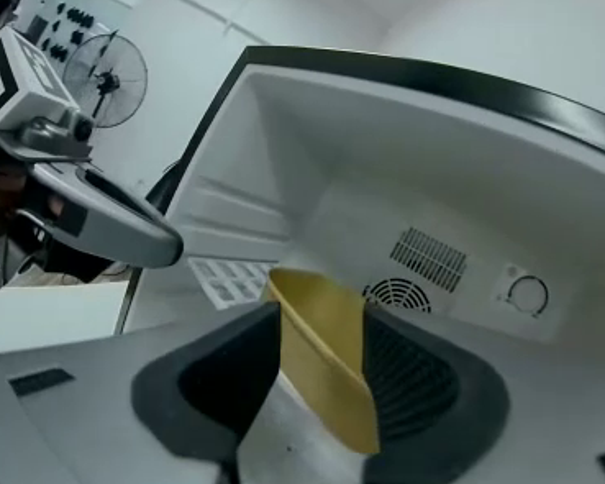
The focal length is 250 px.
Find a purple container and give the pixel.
can't see any purple container
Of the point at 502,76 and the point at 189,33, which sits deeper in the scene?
the point at 189,33
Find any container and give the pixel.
323,353
